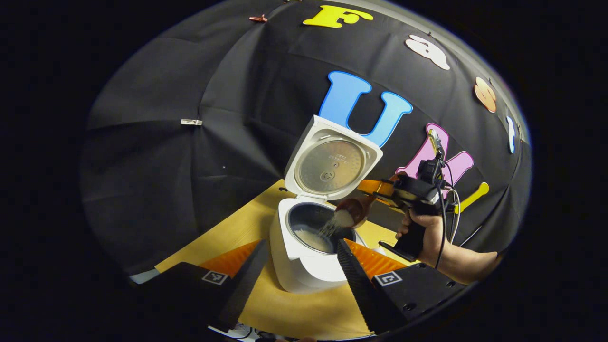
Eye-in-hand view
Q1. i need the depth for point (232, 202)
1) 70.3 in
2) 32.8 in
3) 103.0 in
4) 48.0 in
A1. 2)

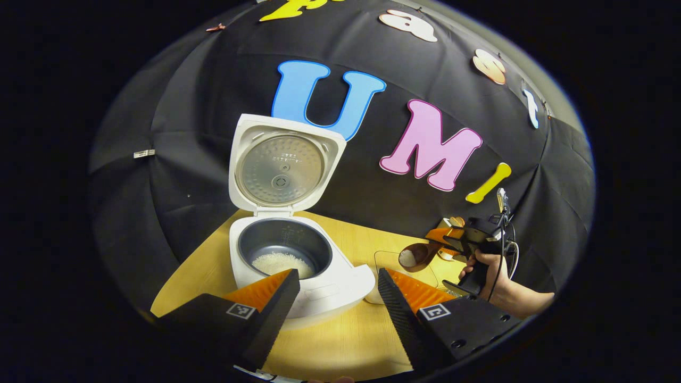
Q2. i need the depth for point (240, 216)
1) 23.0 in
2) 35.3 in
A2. 1)

